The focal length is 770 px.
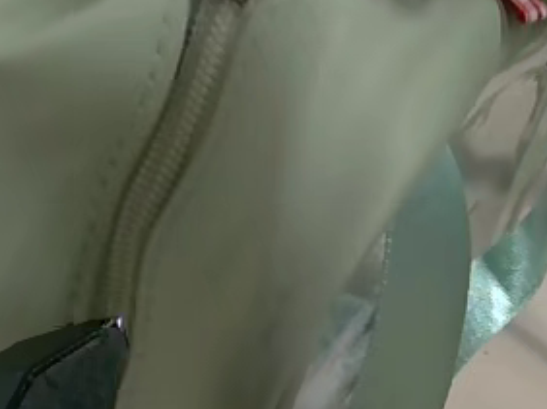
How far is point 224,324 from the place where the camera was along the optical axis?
0.108m

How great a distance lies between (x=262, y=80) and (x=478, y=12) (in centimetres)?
4.1

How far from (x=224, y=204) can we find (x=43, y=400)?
3.9 cm

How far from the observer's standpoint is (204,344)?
0.356 feet

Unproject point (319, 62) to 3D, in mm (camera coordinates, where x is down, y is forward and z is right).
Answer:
(-18, 103, 6)

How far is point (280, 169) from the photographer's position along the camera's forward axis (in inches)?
4.02

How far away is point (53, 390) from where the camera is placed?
0.256ft

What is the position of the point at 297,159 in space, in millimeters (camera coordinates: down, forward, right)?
(-6, 102, 3)

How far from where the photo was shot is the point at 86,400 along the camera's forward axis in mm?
87

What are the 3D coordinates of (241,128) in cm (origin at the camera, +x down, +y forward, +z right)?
(-1.0, 10.4, -0.4)

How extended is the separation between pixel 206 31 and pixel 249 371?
0.047 metres

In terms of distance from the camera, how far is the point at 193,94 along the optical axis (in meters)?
0.105

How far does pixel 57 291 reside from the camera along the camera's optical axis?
110mm

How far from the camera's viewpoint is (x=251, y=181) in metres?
0.103

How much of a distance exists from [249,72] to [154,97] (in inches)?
0.51

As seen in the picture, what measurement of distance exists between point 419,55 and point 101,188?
4.9 cm

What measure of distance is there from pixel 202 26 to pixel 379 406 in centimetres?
9.2

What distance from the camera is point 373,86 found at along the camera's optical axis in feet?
0.348
